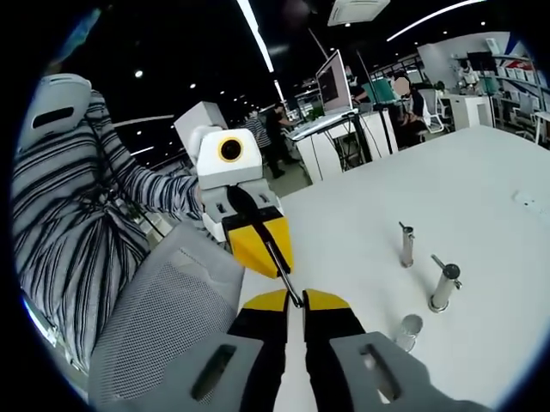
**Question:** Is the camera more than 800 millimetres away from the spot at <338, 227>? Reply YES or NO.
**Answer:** NO.

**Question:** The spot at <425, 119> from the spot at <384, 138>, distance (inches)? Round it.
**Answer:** 29

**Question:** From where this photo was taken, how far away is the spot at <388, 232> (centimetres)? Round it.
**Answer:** 28

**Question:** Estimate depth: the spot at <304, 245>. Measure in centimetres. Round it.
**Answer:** 35

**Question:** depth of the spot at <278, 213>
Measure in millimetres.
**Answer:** 160

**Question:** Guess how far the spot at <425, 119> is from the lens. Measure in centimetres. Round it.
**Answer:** 158

